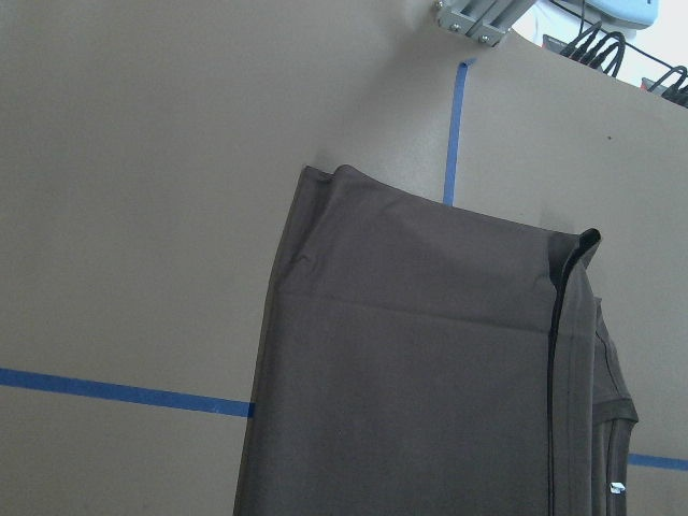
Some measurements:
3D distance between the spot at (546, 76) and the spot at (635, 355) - 11.6 inches.
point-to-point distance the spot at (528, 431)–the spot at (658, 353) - 7.1 inches.
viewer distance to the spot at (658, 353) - 19.4 inches.
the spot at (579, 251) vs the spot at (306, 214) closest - The spot at (306, 214).
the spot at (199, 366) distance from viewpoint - 13.7 inches.
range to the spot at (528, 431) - 16.6 inches.
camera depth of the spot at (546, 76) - 20.6 inches.
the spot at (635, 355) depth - 19.0 inches.
